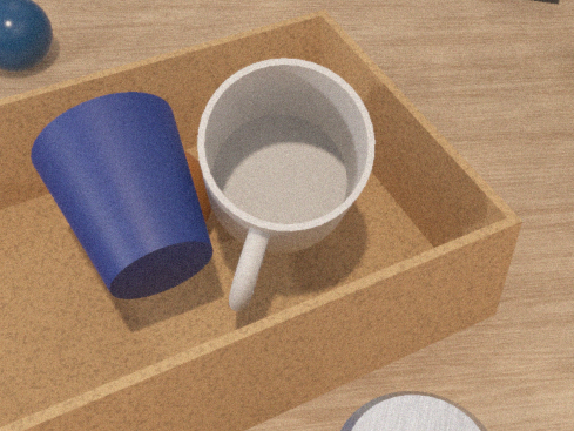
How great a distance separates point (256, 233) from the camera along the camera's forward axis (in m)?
0.393

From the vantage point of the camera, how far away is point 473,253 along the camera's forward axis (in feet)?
1.340

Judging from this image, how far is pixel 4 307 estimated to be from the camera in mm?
467

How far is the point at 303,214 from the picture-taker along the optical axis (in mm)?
469

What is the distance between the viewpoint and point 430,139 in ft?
1.493

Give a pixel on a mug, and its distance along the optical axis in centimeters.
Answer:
[282,160], 47.3 centimeters

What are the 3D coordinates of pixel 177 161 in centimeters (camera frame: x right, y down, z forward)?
(-5.0, -2.5, 40.5)

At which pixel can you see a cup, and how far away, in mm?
(126, 192), 384 mm

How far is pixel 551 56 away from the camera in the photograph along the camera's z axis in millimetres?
625

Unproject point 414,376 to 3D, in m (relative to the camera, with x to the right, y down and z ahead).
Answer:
(0.065, 0.082, 0.439)

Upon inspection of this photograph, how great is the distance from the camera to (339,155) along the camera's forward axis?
475 mm

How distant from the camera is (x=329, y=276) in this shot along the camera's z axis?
480 mm

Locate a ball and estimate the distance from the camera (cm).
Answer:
[12, 32], 57.2 cm
